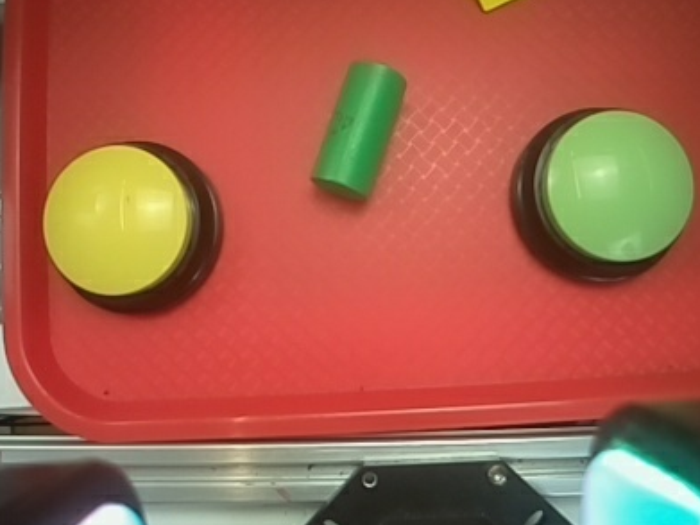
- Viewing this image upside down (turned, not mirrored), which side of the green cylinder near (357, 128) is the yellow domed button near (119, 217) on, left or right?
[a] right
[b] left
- a
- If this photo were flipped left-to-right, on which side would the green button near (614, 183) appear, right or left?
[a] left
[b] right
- a
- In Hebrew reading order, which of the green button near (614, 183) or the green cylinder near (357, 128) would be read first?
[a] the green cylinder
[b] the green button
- b
